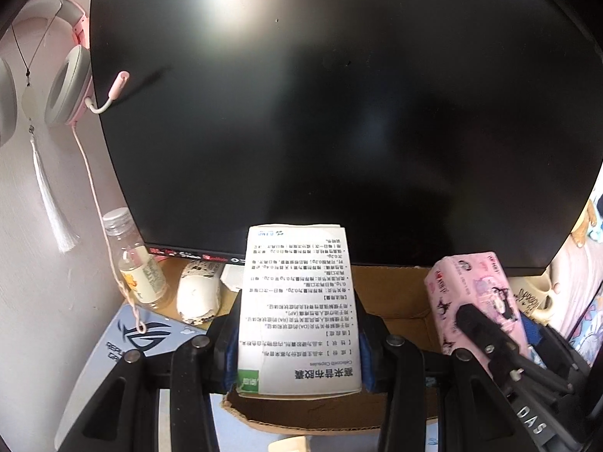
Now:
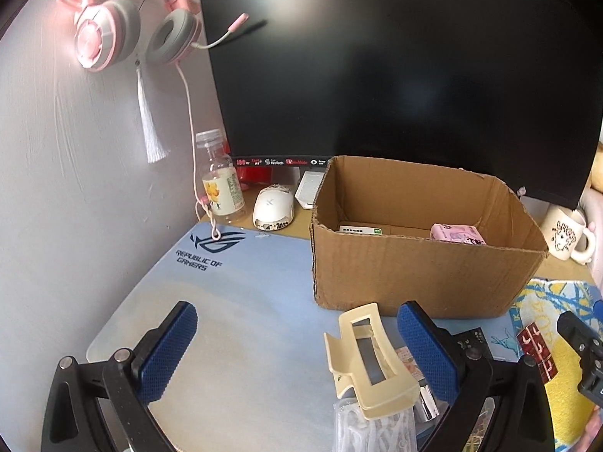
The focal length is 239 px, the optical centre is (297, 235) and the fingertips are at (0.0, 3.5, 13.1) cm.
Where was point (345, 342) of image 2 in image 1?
out of view
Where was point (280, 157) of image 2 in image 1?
[196, 251]
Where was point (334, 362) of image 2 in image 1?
out of view
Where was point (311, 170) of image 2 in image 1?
[233, 264]
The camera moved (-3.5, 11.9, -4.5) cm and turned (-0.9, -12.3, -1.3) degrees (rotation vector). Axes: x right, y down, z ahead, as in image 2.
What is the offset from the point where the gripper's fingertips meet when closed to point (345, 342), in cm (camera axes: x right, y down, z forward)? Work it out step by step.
Same point in image 1: out of view, so can't triangulate
Depth by eye ≈ 17.2 cm
Right of the camera ≈ 3.8 cm
Down from the camera ≈ 8.5 cm
Offset = (right, down, depth) − fingertips = (3.8, 8.5, 17.2) − (0.0, 3.5, 13.1) = (3.8, 5.0, 4.1) cm
Between the fingers? no
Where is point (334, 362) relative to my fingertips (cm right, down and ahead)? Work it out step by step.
Same point in image 1: out of view, so can't triangulate
Depth by eye ≈ 14.5 cm
Right of the camera ≈ 2.5 cm
Down from the camera ≈ 8.7 cm
Offset = (right, down, depth) − fingertips = (2.5, 8.7, 14.5) − (0.0, 3.5, 13.1) = (2.5, 5.2, 1.4) cm
Between the fingers? no
